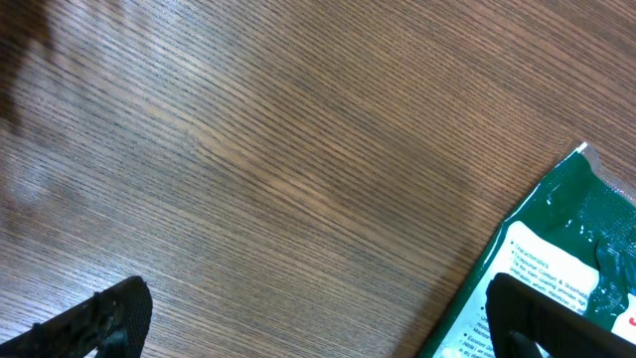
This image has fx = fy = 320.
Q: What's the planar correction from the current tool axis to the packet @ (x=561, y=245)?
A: 12.9 cm right / 3.3 cm down
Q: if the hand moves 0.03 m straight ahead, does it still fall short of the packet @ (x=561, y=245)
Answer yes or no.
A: Yes
